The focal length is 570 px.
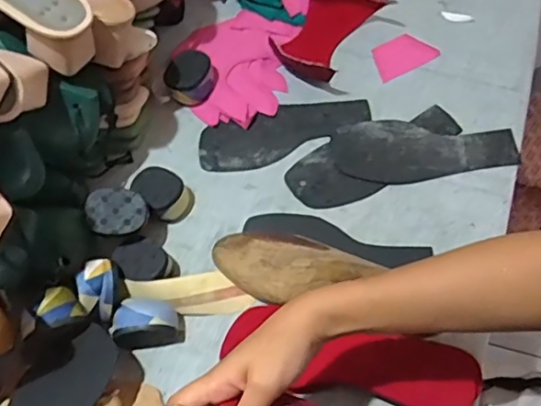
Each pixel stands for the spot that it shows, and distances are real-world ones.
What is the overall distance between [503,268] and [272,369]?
0.171 metres

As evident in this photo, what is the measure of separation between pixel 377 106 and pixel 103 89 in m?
0.318

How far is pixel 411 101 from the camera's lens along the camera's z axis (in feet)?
2.286

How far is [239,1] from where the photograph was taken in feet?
2.575

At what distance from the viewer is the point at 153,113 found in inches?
28.37

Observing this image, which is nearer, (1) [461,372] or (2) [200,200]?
(1) [461,372]

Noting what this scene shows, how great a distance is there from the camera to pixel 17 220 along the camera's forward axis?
1.788 ft

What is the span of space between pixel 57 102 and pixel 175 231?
0.596ft

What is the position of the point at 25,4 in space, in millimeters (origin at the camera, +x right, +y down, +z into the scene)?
(-219, -177, 527)

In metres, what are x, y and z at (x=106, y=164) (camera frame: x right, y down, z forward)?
(-0.191, -0.044, 0.674)

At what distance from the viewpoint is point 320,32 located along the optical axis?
76.8cm

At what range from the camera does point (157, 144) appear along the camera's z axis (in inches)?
27.71

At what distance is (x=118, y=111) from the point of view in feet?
2.198

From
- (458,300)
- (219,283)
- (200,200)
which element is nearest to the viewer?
(458,300)

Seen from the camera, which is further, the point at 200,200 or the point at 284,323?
the point at 200,200

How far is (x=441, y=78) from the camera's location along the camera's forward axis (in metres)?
0.709

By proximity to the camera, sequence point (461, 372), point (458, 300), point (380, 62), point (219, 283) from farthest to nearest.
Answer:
point (380, 62)
point (219, 283)
point (461, 372)
point (458, 300)

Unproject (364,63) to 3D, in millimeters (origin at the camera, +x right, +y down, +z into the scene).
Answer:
(121, -178, 731)

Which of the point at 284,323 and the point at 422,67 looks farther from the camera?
the point at 422,67

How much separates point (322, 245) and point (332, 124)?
6.64 inches

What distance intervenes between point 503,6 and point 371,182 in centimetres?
30.7

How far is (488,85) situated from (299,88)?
0.769ft

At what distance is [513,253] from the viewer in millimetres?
379
